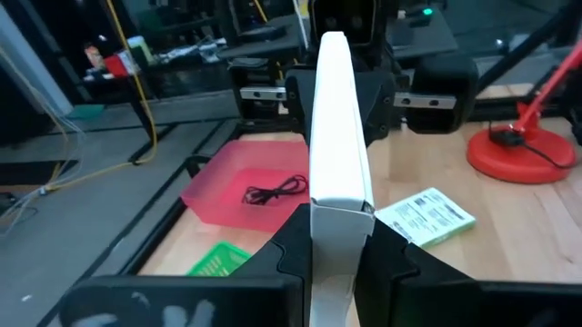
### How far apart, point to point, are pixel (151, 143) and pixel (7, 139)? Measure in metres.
2.050

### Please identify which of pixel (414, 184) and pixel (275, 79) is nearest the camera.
pixel (275, 79)

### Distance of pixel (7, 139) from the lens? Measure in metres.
3.450

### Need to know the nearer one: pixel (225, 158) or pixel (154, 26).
pixel (225, 158)

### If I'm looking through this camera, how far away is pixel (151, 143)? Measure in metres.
2.905

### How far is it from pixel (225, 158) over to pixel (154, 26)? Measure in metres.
3.493

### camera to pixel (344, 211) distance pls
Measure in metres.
0.072

